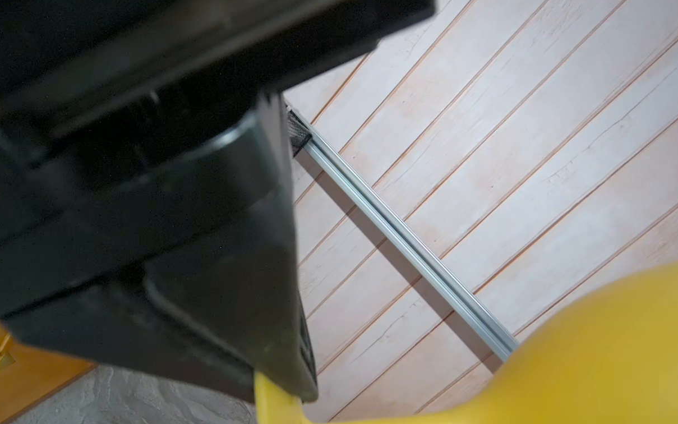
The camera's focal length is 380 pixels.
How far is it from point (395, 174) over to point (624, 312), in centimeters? roughly 51.0 cm
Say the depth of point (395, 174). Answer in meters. roughly 0.604 m
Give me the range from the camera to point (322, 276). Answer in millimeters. roughly 623 mm
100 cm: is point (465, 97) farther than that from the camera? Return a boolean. false
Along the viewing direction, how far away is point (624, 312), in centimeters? roughly 9.9 cm
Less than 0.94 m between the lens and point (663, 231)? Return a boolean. true
